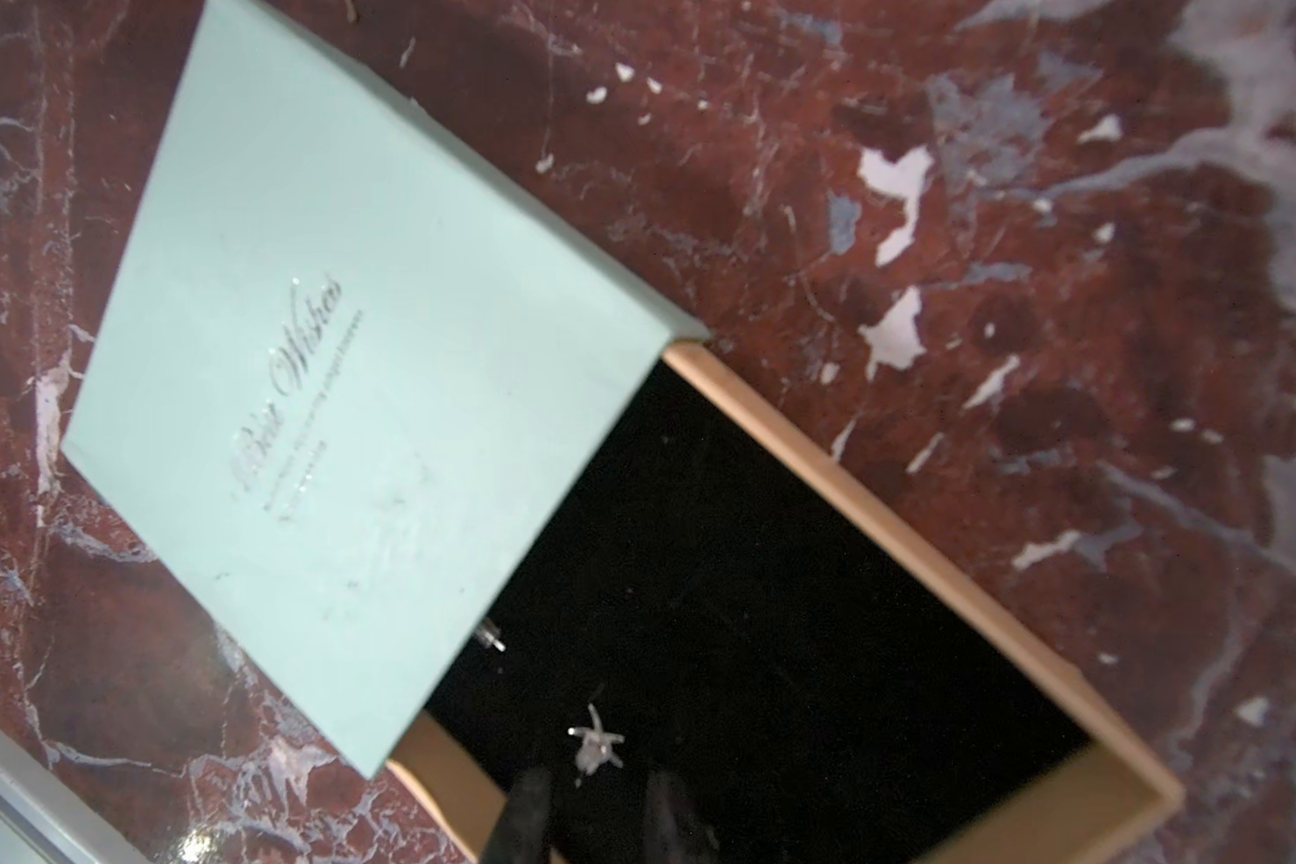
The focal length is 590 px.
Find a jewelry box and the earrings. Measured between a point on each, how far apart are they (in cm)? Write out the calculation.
Jewelry box: pixel (355, 368), depth ≈ 9.4 cm
Earrings: pixel (595, 745), depth ≈ 10.8 cm
Offset in the image plane ≈ 7.3 cm
Depth offset = 10.8 - 9.4 = 1.4 cm
Total distance = √(offset in the image plane² + depth offset²) = √(7.3² + 1.4²) = 7.4 cm
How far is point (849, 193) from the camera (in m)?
0.100
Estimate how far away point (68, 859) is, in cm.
20.5
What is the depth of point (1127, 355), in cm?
9.1
